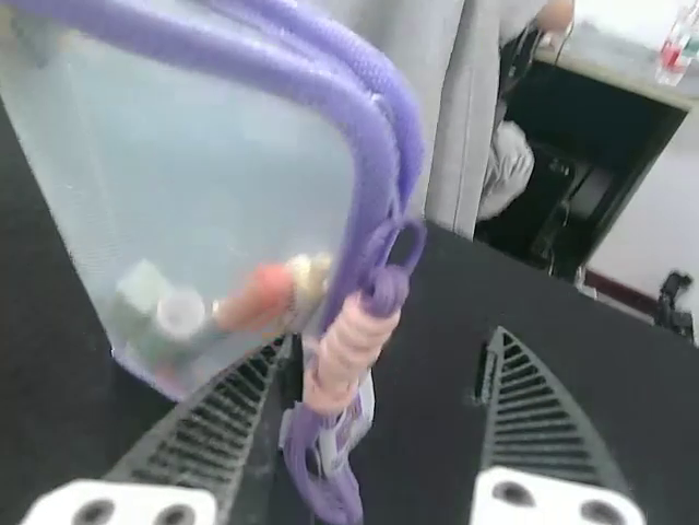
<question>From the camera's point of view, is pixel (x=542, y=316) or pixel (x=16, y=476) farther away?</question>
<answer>pixel (x=542, y=316)</answer>
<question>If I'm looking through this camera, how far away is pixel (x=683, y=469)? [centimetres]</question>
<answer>27.0 cm</answer>
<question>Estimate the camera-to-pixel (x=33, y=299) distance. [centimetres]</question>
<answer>28.3 cm</answer>
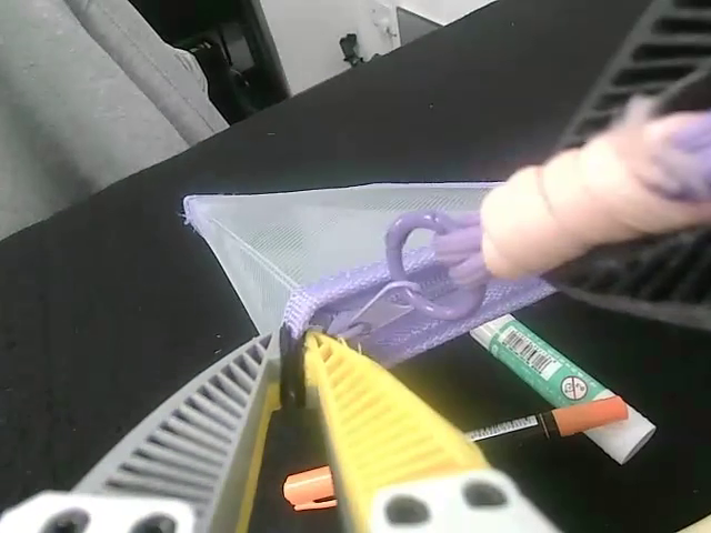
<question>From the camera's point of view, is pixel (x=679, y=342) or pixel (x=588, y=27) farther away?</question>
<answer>pixel (x=588, y=27)</answer>
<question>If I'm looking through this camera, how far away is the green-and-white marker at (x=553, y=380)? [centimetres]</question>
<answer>21.6 cm</answer>
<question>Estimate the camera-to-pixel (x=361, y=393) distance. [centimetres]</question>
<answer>10.4 cm</answer>
